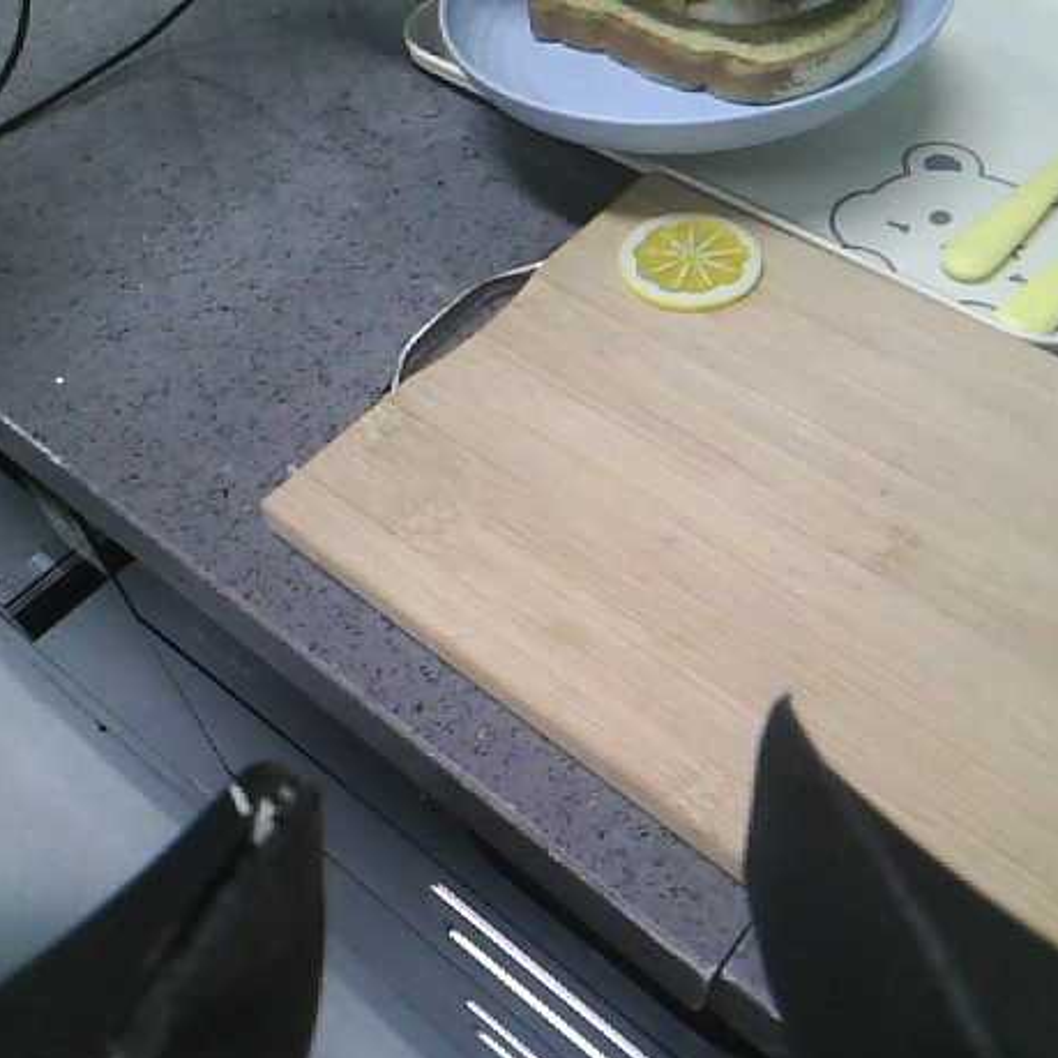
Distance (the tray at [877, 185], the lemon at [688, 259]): 11 centimetres
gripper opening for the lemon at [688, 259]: 6 centimetres
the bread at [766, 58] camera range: 48 centimetres
